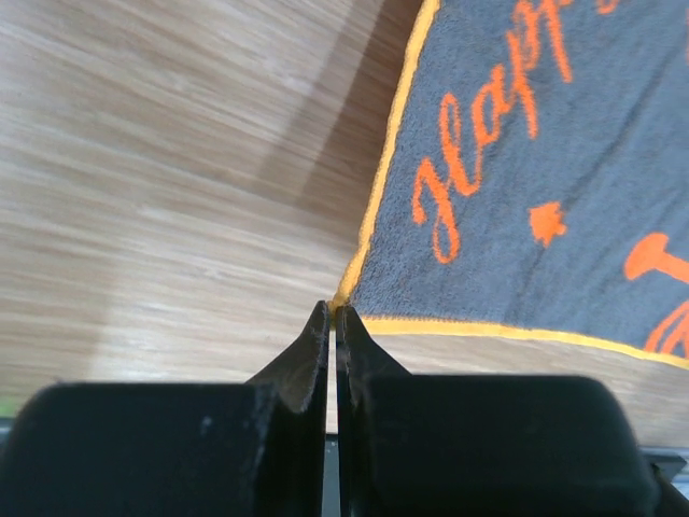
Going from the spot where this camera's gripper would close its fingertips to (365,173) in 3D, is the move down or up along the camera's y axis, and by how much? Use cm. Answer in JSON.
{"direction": "up", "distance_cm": 5.7}

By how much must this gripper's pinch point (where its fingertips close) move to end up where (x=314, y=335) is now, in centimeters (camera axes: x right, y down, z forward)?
(-0.5, 0.1, -3.8)

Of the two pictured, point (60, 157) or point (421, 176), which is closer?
point (60, 157)

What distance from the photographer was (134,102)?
147 millimetres

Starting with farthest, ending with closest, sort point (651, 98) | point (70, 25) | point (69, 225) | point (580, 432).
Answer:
point (651, 98)
point (69, 225)
point (70, 25)
point (580, 432)

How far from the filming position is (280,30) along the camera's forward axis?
151 millimetres

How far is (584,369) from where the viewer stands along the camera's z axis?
34.8 cm

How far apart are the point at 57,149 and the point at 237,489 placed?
0.523 ft

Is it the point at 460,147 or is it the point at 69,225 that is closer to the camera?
the point at 69,225

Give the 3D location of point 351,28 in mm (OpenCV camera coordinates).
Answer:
(2, -88, 158)

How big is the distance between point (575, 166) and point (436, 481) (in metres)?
0.244

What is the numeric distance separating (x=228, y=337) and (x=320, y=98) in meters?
0.122

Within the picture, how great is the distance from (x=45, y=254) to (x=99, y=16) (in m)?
0.089

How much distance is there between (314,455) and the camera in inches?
2.09

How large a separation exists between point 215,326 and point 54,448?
180 mm

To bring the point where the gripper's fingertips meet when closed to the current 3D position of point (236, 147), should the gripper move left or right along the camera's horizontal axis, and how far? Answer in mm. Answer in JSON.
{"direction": "left", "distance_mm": 40}

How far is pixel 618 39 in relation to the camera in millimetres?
201

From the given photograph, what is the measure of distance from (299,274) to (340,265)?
0.069 ft

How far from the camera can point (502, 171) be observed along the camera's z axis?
0.215 metres

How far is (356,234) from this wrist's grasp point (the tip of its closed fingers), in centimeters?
6.5

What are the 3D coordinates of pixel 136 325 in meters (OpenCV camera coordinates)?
(-0.095, 0.029, 0.191)

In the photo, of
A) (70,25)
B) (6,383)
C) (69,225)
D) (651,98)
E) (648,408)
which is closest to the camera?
(70,25)

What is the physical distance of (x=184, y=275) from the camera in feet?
0.610

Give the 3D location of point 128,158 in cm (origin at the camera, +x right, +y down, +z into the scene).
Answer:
(-8.0, -3.8, 15.5)

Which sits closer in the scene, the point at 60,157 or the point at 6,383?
the point at 60,157

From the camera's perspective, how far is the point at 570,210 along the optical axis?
24.6cm

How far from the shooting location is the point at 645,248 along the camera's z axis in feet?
0.942
